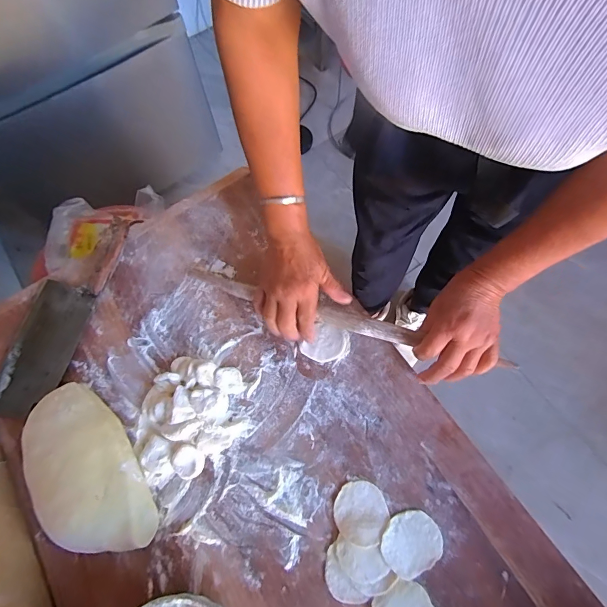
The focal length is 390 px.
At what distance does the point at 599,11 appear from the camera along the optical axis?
179 millimetres

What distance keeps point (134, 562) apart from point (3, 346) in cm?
34.0

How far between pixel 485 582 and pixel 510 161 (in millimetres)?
425

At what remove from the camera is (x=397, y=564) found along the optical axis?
417 mm

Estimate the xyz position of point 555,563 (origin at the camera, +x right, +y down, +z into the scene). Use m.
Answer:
(0.270, 0.279, 0.413)

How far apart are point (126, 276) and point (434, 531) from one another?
1.707ft

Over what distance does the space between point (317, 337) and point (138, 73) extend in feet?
3.386

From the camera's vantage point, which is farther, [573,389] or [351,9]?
[573,389]

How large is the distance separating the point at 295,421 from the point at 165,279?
276 mm

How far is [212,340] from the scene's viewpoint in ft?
1.722

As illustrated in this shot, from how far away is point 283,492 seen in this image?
45.3 cm

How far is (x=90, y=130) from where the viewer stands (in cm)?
110.0

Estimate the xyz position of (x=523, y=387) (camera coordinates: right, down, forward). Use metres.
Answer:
(0.616, 0.234, 1.079)

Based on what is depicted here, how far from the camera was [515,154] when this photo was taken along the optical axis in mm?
270

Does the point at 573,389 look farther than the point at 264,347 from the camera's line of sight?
Yes

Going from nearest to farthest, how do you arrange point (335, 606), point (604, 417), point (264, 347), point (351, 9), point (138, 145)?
point (351, 9) → point (335, 606) → point (264, 347) → point (604, 417) → point (138, 145)

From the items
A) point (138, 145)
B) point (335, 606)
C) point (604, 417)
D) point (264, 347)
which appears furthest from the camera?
point (138, 145)

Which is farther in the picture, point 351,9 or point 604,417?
point 604,417

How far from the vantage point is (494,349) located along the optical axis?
43.7 centimetres

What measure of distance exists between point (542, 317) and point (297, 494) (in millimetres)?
1046

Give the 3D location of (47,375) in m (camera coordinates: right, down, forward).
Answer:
(-0.338, 0.095, 0.510)

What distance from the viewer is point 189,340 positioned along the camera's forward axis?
52.8 centimetres

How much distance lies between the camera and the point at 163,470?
0.464 m
